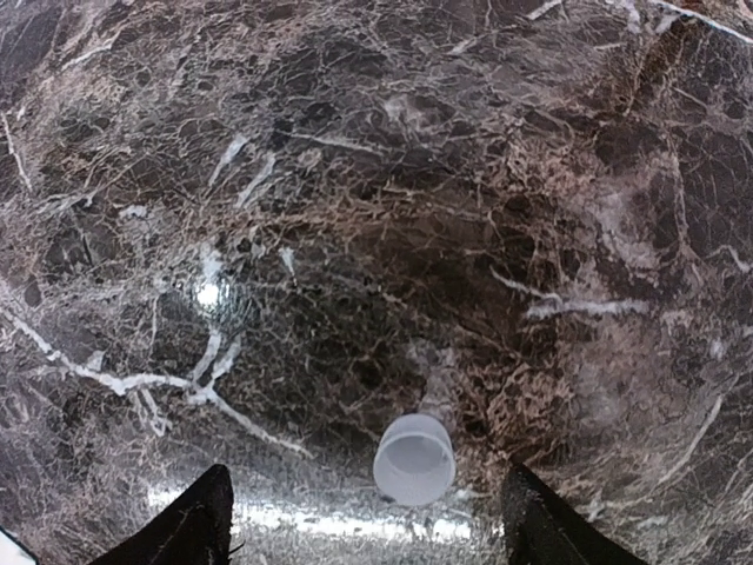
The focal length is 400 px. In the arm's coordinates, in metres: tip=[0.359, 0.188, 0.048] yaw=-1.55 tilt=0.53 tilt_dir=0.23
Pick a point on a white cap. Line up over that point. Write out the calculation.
White cap: at (414, 462)
Where the gripper would land: (373, 464)
Offset right in the picture ≈ 0.012 m
Offset up in the picture ≈ 0.001 m
Picture right, in the arm's axes = (cos(yaw), sin(yaw)) = (cos(-1.55), sin(-1.55)) = (0.021, -1.000)
Picture up, in the arm's axes = (-sin(yaw), cos(yaw)) = (1.000, 0.021)
Move = offset right × picture right + offset up × picture up = 0.012 × (0.021, -1.000) + 0.001 × (1.000, 0.021) = (0.001, -0.012) m
Target = tip + move = (0.359, 0.188) + (0.001, -0.012) = (0.360, 0.176) m
Length of the move = √(0.001² + (-0.012)²) = 0.012 m
Already lined up (within 0.02 m)? 0.012 < 0.02, so yes
